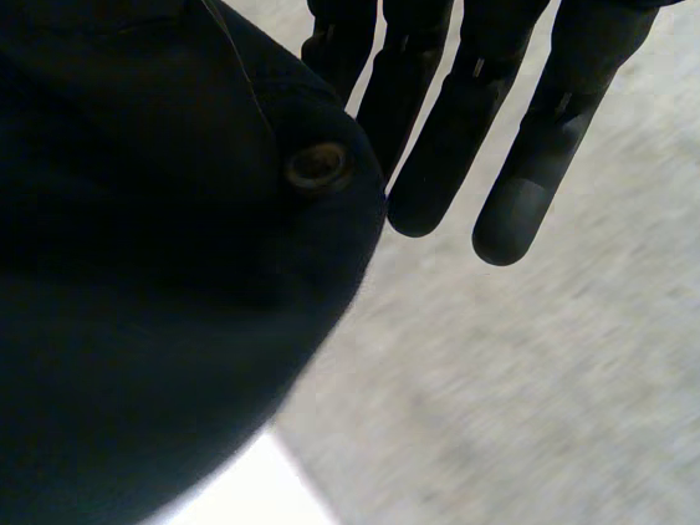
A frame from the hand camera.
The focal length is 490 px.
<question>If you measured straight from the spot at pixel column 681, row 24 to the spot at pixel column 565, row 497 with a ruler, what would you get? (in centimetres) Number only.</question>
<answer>53.1</answer>
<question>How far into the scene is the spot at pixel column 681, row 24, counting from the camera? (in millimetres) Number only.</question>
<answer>532</answer>
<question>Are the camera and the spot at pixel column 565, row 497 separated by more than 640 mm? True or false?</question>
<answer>False</answer>
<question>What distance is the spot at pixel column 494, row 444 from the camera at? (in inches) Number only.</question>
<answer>20.8</answer>
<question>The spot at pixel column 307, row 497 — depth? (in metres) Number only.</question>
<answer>0.535</answer>
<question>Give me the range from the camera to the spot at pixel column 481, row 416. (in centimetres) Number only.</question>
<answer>53.3</answer>
